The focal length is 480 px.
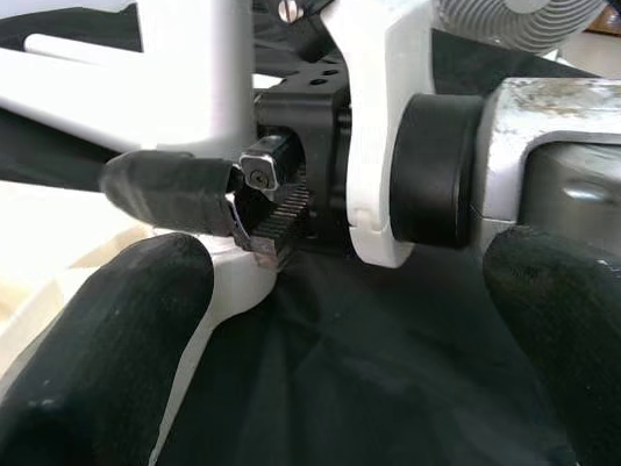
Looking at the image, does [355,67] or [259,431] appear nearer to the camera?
[355,67]

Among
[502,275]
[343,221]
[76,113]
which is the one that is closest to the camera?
[502,275]

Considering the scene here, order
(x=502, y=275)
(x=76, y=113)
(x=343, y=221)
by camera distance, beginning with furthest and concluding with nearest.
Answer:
(x=76, y=113)
(x=343, y=221)
(x=502, y=275)

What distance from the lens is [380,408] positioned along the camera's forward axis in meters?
0.159

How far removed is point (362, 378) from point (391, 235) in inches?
2.57

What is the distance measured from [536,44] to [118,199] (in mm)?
559

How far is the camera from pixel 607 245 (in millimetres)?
101

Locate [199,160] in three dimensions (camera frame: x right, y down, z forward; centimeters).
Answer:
(-3.1, -2.0, 13.2)

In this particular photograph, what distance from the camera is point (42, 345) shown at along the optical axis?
0.203ft

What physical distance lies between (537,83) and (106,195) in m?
0.130

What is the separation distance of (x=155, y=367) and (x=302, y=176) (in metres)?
0.073

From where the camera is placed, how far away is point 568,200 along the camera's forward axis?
103mm

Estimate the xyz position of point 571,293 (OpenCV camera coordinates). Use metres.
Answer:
(0.039, 0.009, 0.071)

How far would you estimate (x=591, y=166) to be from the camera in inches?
3.85

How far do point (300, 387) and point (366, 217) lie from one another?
0.073 metres

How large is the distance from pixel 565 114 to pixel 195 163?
0.094 meters

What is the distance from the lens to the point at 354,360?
0.567ft

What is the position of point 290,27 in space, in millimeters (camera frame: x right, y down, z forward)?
(-5, -49, 110)

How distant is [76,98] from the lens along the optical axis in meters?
0.233

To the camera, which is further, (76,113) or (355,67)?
(76,113)

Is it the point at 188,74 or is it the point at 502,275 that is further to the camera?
the point at 188,74

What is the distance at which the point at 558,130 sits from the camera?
0.102 m

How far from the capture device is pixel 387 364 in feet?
0.564
